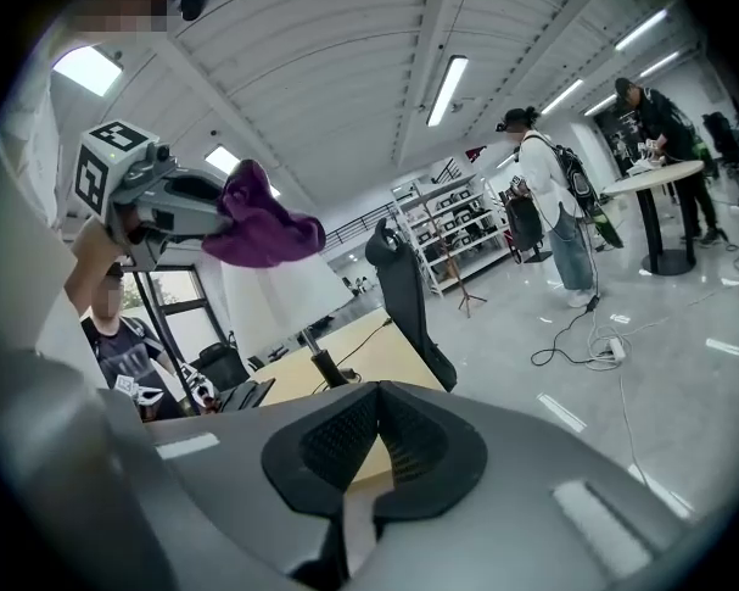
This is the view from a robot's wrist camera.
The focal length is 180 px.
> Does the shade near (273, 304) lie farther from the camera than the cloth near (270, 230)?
Yes
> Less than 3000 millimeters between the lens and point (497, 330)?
Yes
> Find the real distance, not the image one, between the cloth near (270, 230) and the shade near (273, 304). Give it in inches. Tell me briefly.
The distance separating the cloth near (270, 230) and the shade near (273, 304) is roughly 3.5 inches.
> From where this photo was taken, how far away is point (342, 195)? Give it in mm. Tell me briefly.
From the lens, point (342, 195) is about 3524 millimeters away.
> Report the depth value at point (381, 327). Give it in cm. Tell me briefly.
From the lens, point (381, 327) is about 74.5 centimeters away.
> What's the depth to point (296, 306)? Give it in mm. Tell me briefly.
Point (296, 306) appears at a camera distance of 216 millimeters.
